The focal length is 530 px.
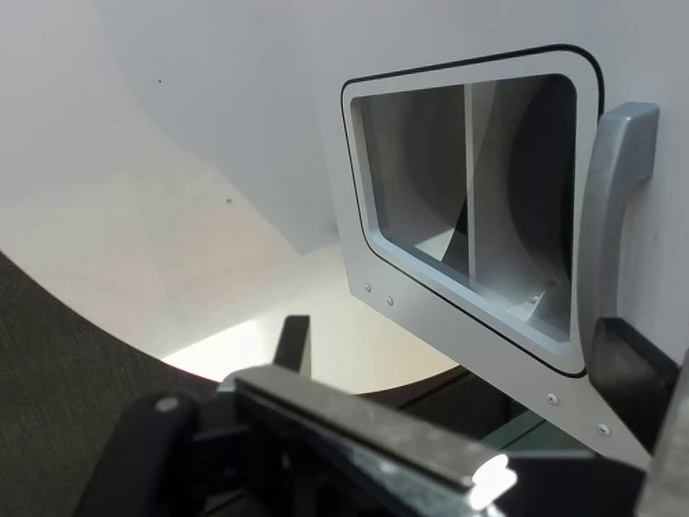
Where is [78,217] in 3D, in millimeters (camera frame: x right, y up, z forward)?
(-204, 31, 408)

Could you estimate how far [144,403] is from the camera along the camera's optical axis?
4.41 inches

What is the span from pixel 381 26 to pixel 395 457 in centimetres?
28.6

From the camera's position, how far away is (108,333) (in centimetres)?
45.2

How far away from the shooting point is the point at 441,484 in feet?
0.251

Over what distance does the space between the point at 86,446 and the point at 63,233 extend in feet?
3.472

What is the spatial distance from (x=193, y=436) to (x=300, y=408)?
0.027 meters

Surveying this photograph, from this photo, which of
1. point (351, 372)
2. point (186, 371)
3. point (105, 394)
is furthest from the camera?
point (105, 394)

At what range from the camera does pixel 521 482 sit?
8.7 centimetres

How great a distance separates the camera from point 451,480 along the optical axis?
0.076 meters

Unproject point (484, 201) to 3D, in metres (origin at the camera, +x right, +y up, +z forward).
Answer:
(0.089, 0.036, 0.333)

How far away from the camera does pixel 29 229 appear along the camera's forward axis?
0.393 meters

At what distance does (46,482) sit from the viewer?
4.091 feet

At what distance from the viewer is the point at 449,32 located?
27.2 cm

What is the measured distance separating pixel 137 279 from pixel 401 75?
27.9 cm

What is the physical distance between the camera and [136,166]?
418 millimetres

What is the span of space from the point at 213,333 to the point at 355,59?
0.943ft

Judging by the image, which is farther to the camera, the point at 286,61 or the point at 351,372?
the point at 351,372

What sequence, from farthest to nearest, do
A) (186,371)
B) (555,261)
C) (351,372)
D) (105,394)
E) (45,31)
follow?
(105,394), (351,372), (186,371), (45,31), (555,261)

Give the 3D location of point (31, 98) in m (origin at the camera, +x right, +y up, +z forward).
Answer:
(-0.215, 0.111, 0.368)

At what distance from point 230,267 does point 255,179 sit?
0.084 metres

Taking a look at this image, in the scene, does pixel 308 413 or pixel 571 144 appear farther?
pixel 571 144

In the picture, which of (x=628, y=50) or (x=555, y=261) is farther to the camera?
(x=555, y=261)
